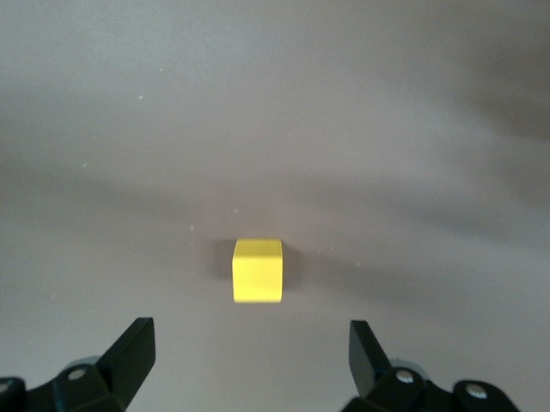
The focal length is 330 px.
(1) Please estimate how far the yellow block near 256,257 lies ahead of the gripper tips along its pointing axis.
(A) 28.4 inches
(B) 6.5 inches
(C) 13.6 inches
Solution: B
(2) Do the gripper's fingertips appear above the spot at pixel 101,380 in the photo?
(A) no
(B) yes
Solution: B
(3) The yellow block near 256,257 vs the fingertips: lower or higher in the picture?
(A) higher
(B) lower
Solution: A
